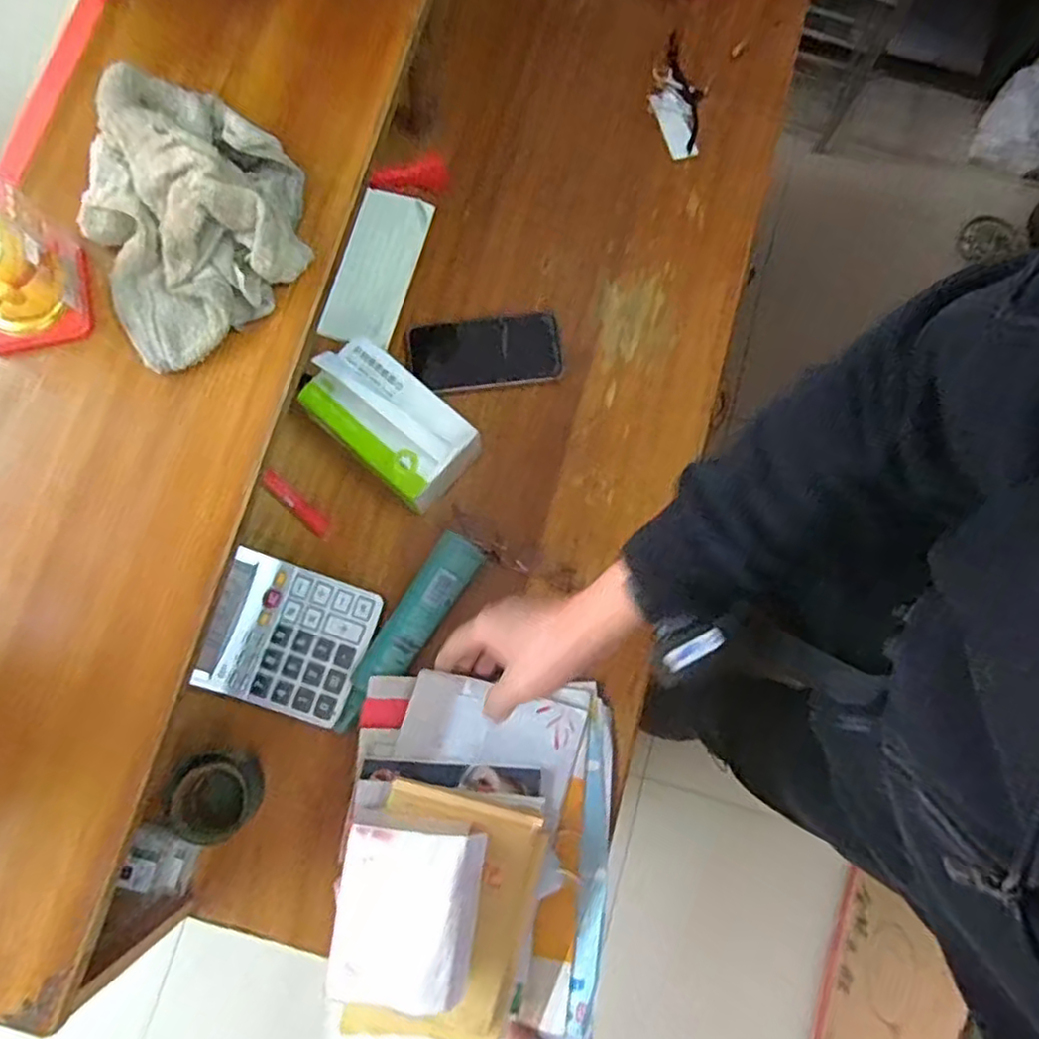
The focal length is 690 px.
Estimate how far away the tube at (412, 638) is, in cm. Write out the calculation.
Opposite edges: (470, 540), (337, 731)
Actual size ≈ 21.9 cm
Size in pixels = √((470 - 337)² + (731 - 540)²) = 233 px
Distance from the camera = focal length × actual size / size in pixels = 690 × 21.9 / 233 = 64.9 cm
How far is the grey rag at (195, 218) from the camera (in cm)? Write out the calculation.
Opposite edges: (156, 76), (156, 373)
Actual size ≈ 21.6 cm
Size in pixels = 373 - 76 = 297 px
Distance from the camera = focal length × actual size / size in pixels = 690 × 21.6 / 297 = 50.2 cm
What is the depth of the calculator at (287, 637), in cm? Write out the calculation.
Opposite edges: (213, 610), (360, 663)
Actual size ≈ 14.7 cm
Size in pixels = √((360 - 213)² + (663 - 610)²) = 156 px
Distance from the camera = focal length × actual size / size in pixels = 690 × 14.7 / 156 = 65.0 cm
